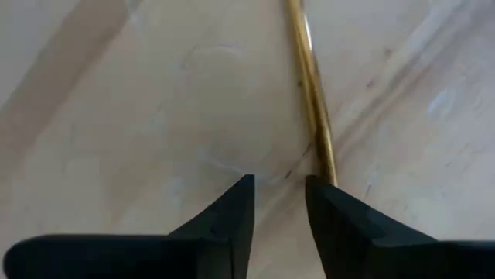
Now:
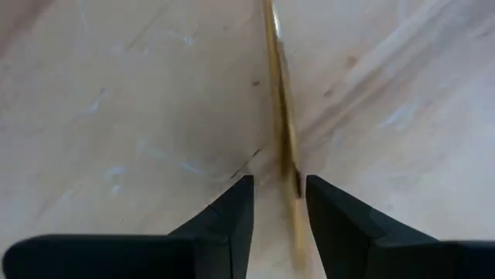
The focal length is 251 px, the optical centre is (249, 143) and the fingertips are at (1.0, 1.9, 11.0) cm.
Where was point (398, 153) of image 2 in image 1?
[444, 140]
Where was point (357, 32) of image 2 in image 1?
[389, 26]
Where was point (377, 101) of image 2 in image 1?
[417, 89]
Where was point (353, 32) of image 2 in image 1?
[386, 26]
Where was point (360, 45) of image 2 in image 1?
[394, 37]
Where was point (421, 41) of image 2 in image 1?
[452, 26]
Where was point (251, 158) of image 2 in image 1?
[302, 158]
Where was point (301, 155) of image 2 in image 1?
[345, 153]
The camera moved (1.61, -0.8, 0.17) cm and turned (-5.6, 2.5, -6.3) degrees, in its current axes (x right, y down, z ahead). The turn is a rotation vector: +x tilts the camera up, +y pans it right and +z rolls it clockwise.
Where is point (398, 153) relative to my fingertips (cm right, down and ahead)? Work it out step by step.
Match in image 1: (444, 140)
Lens distortion: small
Corrected for the turn = (444, 140) rotated by (5.6, -2.5, 6.3) degrees = (428, 136)
Shift in x = 428 - 398 = 30 px
Pixels from centre = 428 - 249 = 179 px
Depth = (focal length * move right - pixels from centre * move ahead) / shift = (251 * 1.61 - 179 * 0.17) / 30 = (404.11 - 30.43) / 30 = 373.68 / 30 = 12.5 cm
Right of the camera = (x - centre x) * depth / focal length = (398 - 249) * 12.5 / 251 = 7.4 cm
Down from the camera = (y - centre y) * depth / focal length = (153 - 143) * 12.5 / 251 = 0.5 cm
From the fingertips = (right, down, depth) - fingertips = (7.4, 0.5, 12.5) - (1.0, 1.9, 11.0) = (6.4, -1.4, 1.5) cm
Between the fingers? no
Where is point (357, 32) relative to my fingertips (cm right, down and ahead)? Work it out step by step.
Match in image 1: (389, 26)
Lens distortion: small
Corrected for the turn = (389, 26) rotated by (5.6, -2.5, 6.3) degrees = (395, 14)
Shift in x = 395 - 357 = 38 px
Pixels from centre = 395 - 249 = 146 px
Depth = (focal length * move right - pixels from centre * move ahead) / shift = (251 * 1.61 - 146 * 0.17) / 38 = (404.11 - 24.82) / 38 = 379.29 / 38 = 10.0 cm
Right of the camera = (x - centre x) * depth / focal length = (357 - 249) * 10.0 / 251 = 4.3 cm
Down from the camera = (y - centre y) * depth / focal length = (32 - 143) * 10.0 / 251 = -4.4 cm
From the fingertips = (right, down, depth) - fingertips = (4.3, -4.4, 10.0) - (1.0, 1.9, 11.0) = (3.3, -6.3, -1.0) cm
Between the fingers? no
